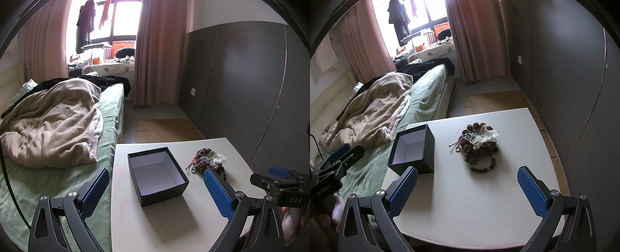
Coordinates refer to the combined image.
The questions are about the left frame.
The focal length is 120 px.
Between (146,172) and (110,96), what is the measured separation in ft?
2.285

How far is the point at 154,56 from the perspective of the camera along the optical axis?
4.278 ft

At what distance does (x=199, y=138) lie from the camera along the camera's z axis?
1.184 meters

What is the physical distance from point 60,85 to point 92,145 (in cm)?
43.0

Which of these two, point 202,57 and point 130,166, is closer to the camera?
point 130,166

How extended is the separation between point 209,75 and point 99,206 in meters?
1.256

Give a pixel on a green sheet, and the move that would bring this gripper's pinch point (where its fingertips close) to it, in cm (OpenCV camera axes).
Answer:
[108,120], offset (-22.2, -10.4, 39.9)

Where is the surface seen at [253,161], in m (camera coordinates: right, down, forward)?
(0.636, 0.176, 0.577)

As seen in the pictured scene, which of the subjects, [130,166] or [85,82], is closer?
[130,166]

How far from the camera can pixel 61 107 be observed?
1.302 feet

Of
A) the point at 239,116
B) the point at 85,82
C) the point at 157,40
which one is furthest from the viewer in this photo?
the point at 157,40

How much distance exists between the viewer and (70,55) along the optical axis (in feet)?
4.918

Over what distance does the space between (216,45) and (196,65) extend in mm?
407

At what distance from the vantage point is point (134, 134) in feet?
3.870

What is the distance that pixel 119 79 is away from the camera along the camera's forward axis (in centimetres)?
111.7

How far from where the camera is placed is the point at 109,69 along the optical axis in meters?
1.374

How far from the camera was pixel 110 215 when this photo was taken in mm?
195

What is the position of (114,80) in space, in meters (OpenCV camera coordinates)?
(-0.417, -0.542, 1.061)
